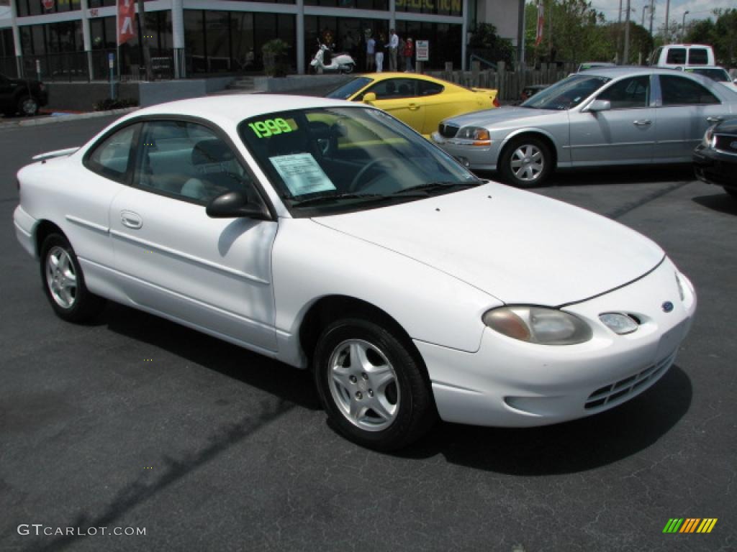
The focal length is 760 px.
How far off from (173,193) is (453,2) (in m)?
38.6

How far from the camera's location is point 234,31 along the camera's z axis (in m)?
30.2

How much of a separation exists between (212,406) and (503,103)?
77.7ft

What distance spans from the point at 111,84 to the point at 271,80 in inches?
238

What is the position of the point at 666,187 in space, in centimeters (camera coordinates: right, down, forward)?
(410, -122, 1038)

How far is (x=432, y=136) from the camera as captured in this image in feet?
36.4

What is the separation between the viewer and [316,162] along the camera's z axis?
13.5ft

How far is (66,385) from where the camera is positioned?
428 cm

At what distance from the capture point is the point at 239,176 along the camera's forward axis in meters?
4.07

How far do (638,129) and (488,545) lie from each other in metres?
8.52

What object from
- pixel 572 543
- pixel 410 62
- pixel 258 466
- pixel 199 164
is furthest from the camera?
pixel 410 62

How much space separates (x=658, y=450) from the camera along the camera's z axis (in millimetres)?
3479

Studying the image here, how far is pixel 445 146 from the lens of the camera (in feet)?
34.1

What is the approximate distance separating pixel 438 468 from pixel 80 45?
35.2 meters

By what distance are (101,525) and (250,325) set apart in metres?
1.24

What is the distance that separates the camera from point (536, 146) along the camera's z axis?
1018 centimetres

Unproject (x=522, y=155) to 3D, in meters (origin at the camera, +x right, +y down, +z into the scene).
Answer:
(2.07, -1.62, 10.16)

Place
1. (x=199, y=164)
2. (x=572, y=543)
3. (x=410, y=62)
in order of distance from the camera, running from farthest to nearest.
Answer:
(x=410, y=62), (x=199, y=164), (x=572, y=543)

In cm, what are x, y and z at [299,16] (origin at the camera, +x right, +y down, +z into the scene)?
(-290, -1093, 3183)

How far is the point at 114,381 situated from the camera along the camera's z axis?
4328mm

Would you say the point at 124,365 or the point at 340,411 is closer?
the point at 340,411

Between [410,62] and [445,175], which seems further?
[410,62]

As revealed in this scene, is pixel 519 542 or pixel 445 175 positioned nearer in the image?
pixel 519 542
